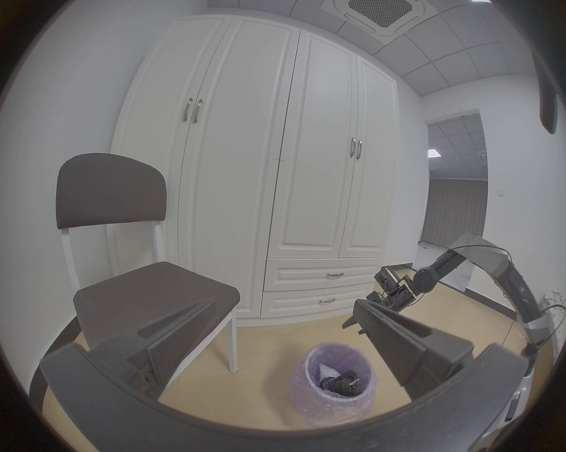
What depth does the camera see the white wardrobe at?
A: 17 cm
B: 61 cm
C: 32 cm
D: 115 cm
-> B
